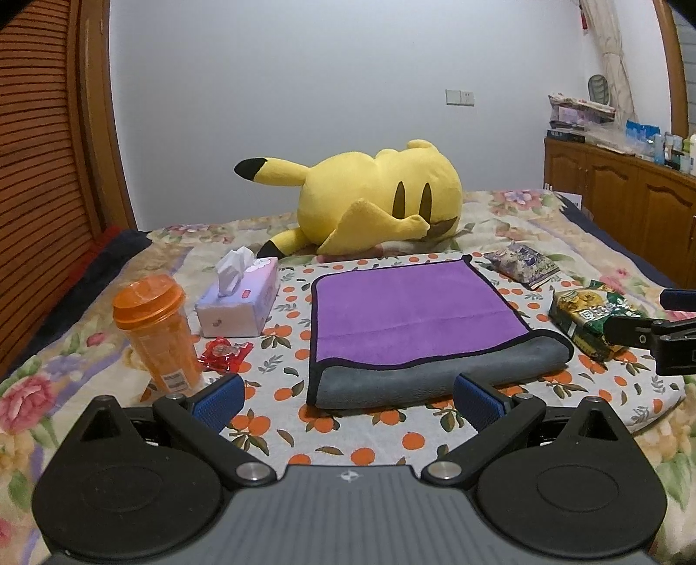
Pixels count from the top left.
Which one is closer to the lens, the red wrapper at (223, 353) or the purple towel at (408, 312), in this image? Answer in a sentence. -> Of the purple towel at (408, 312) and the red wrapper at (223, 353), the one nearer the lens is the red wrapper.
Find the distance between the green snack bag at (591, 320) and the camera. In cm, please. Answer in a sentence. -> The green snack bag at (591, 320) lies at roughly 33.8 centimetres from the camera.
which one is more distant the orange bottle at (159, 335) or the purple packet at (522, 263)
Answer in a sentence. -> From the camera's viewpoint, the farther of the orange bottle at (159, 335) and the purple packet at (522, 263) is the purple packet.
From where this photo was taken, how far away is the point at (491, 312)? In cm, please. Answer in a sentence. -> The camera sees the point at (491, 312) at a depth of 43.9 centimetres.
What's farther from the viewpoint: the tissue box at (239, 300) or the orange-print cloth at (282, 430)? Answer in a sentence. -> Of the tissue box at (239, 300) and the orange-print cloth at (282, 430), the one with the larger depth is the tissue box.
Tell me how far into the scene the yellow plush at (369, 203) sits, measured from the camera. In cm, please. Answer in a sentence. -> The yellow plush at (369, 203) is at a depth of 60.0 centimetres.
